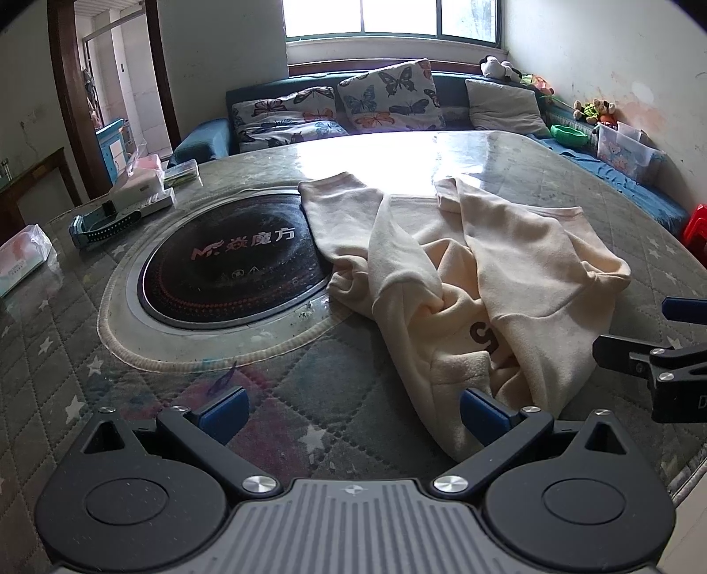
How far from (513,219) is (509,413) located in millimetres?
233

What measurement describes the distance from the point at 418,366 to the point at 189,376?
151 mm

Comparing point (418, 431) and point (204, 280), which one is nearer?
point (418, 431)

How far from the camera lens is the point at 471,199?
308 mm

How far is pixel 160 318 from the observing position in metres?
0.25

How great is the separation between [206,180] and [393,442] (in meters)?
0.50

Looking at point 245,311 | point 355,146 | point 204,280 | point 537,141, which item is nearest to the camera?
point 245,311

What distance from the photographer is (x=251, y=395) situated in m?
0.19

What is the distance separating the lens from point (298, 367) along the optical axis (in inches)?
8.07

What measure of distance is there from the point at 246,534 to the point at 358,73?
2.30 meters

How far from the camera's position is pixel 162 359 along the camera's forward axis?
0.21 m

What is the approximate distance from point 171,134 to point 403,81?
154.3cm

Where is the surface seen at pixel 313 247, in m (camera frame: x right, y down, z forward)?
(-0.039, -0.059, 0.308)

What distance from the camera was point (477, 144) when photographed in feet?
1.77

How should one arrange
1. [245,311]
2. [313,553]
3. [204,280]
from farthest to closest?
[204,280], [245,311], [313,553]

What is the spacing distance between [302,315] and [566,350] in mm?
184

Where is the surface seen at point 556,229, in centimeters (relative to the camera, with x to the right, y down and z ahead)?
(17.8, -7.1, 24.2)

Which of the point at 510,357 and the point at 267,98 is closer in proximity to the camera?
the point at 510,357

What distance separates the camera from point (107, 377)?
199mm

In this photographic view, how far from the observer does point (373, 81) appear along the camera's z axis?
160.8 cm

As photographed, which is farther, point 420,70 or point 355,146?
point 420,70

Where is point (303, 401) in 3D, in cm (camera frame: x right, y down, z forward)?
(-3.0, 5.4, 18.7)

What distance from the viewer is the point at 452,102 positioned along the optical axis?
1826mm
